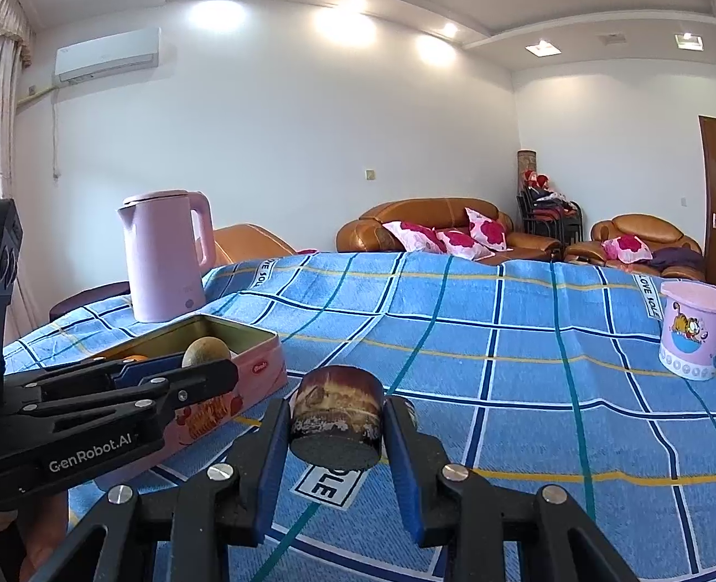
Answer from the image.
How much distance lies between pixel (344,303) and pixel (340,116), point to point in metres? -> 2.63 m
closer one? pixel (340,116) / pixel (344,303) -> pixel (344,303)
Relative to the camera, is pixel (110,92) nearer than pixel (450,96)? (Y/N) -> Y
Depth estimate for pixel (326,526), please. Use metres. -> 0.15 m
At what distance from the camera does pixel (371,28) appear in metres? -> 2.59 m
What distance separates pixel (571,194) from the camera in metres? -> 3.52 m
